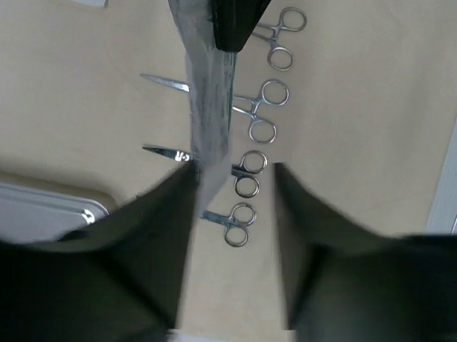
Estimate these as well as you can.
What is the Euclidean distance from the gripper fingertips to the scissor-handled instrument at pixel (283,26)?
261 millimeters
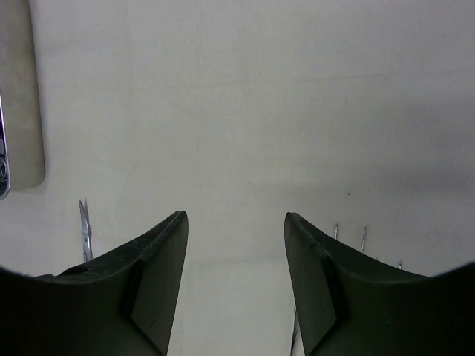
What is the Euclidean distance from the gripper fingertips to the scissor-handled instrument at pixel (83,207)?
247 millimeters
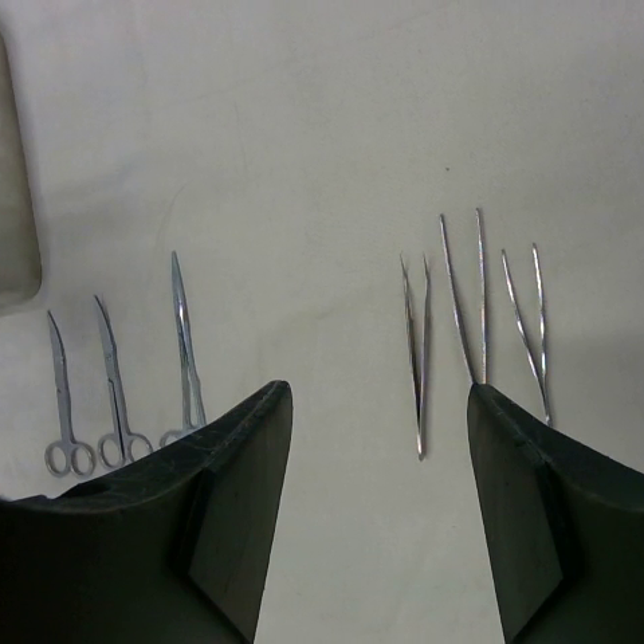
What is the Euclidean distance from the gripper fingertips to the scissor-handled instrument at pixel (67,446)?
376 millimeters
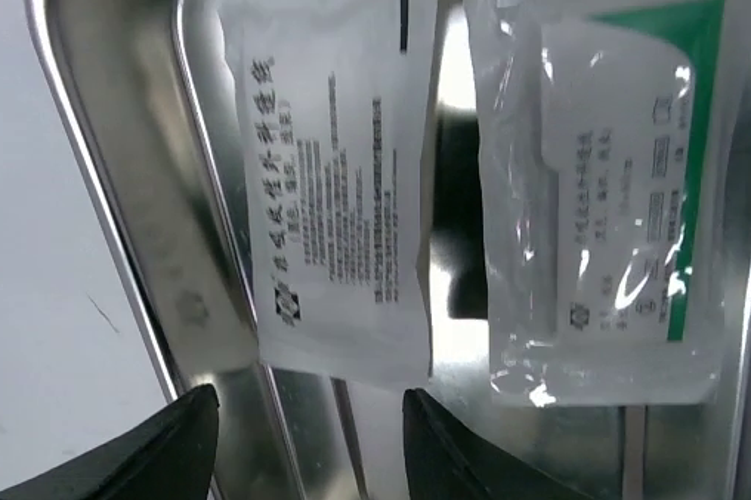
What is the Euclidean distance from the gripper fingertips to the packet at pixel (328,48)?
86 millimeters
